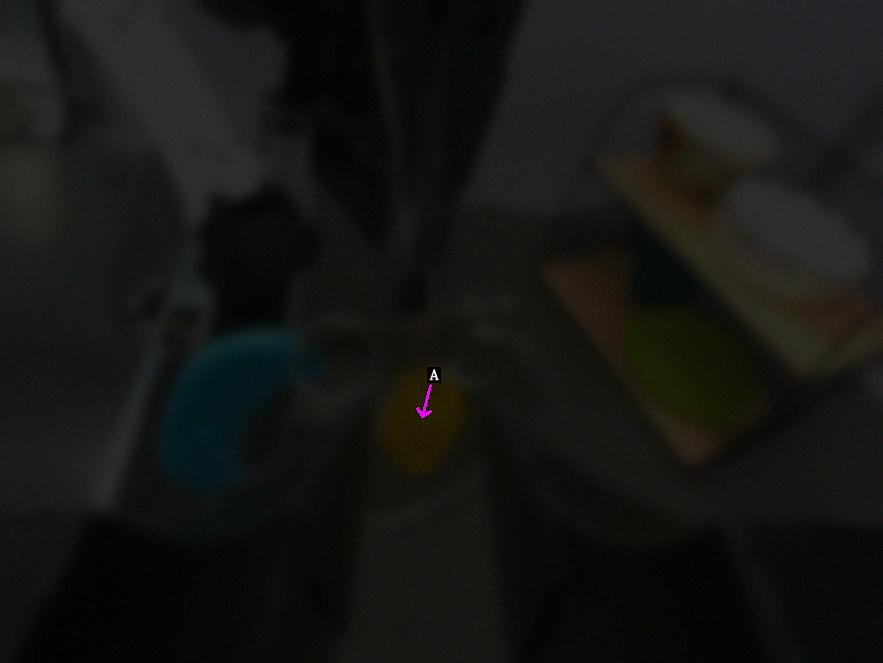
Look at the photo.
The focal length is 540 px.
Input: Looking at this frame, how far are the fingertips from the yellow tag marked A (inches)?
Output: 0.1
